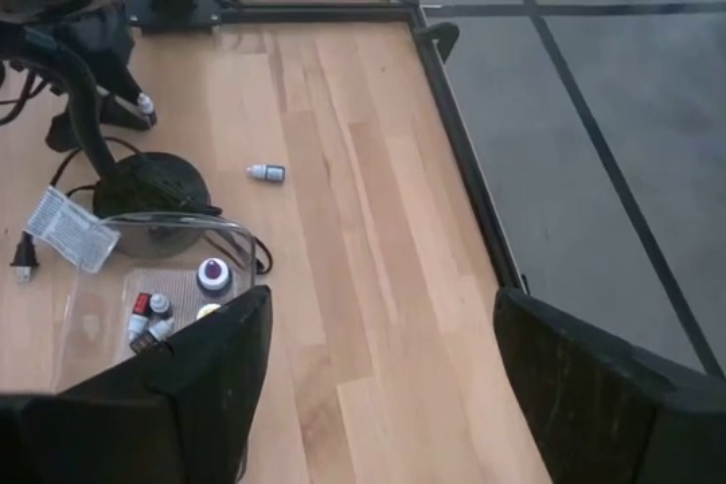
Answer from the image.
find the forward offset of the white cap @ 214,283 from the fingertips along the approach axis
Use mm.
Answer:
271 millimetres
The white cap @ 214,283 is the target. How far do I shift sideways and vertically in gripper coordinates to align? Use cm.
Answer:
13.1 centimetres to the left, 12.3 centimetres down
